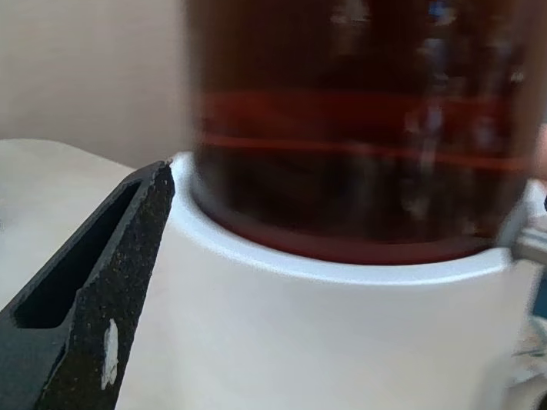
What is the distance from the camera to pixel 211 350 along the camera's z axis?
27.2cm

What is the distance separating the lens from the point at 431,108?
20.1cm

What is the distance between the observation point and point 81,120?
1.191 meters

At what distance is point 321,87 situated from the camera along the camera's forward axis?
20.4 cm

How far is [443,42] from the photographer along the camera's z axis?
191 millimetres

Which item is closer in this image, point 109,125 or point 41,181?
point 41,181

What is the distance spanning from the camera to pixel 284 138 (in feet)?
0.719

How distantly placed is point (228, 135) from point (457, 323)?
0.452ft

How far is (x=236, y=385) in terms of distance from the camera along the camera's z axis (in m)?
0.265

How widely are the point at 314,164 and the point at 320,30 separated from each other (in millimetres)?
55

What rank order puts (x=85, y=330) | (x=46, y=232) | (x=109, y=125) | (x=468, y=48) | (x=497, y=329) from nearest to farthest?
(x=85, y=330), (x=468, y=48), (x=497, y=329), (x=46, y=232), (x=109, y=125)

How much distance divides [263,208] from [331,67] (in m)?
0.074

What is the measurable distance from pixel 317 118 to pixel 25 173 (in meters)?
0.877

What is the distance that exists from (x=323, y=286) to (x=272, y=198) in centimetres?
4.7

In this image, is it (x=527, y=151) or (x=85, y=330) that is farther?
(x=527, y=151)

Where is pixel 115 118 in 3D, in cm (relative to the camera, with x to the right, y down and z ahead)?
(-37.5, -20.8, 122.6)

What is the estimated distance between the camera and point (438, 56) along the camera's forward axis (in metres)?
0.194

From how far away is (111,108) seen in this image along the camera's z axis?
3.982 feet

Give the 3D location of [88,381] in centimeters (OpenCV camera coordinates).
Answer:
(-3.3, 3.2, 9.3)

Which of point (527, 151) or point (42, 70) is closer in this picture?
point (527, 151)

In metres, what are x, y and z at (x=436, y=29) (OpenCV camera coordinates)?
(0.063, -0.068, 0.189)

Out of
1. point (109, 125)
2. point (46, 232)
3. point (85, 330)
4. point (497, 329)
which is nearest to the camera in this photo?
point (85, 330)

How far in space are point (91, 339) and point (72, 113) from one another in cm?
118.1
